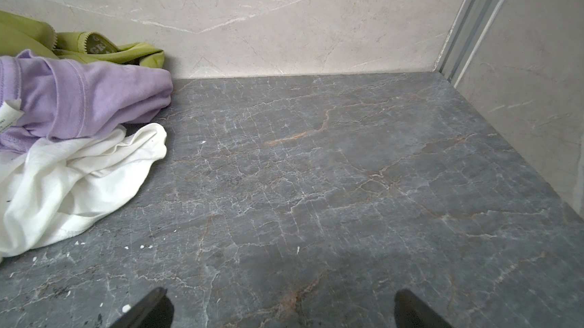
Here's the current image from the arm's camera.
**Question:** distance from fingertips to the white garment at pixel (x=41, y=194)?
1: 15 cm 2: 23 cm
**Answer:** 2

**Question:** In this wrist-cam shot, is the small white care tag at pixel (x=11, y=114) on the left or the right side of the fingers?
1: left 2: right
**Answer:** 1

**Question:** What forward advance puts the fingertips level with the cloth at pixel (x=77, y=99)?
1: 35 cm 2: 17 cm
**Answer:** 2

